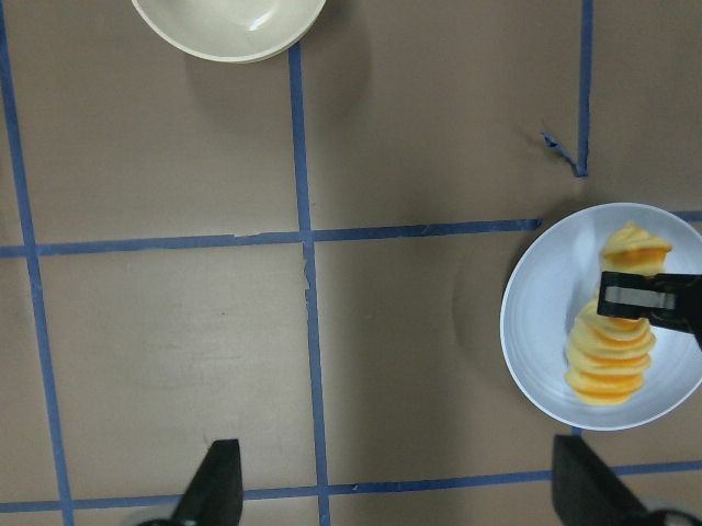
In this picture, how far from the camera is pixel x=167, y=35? Roughly 35.5 cm from the viewpoint.
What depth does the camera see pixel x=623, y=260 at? Around 38.0 cm.
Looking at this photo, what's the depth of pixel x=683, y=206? Its depth is about 44.9 cm.
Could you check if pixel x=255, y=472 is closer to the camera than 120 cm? Yes.
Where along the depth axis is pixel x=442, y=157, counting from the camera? Approximately 43.7 cm.
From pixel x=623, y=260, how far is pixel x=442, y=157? About 16.4 cm.
